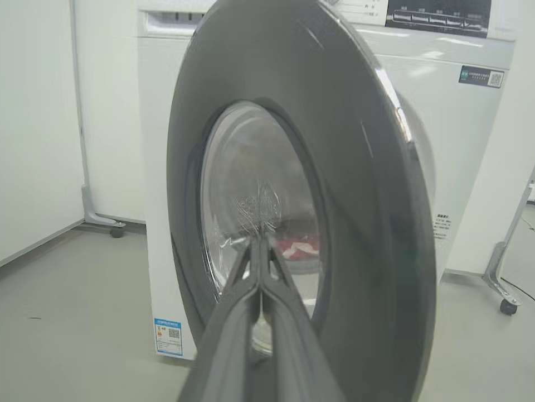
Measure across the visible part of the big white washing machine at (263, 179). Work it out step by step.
Physical size ≈ 57.7 cm
Endpoints: (146, 179), (474, 179)
Size in the image = 474 − 146 = 328 px
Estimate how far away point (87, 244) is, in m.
1.172
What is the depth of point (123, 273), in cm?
100.3
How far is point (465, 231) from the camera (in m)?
1.055
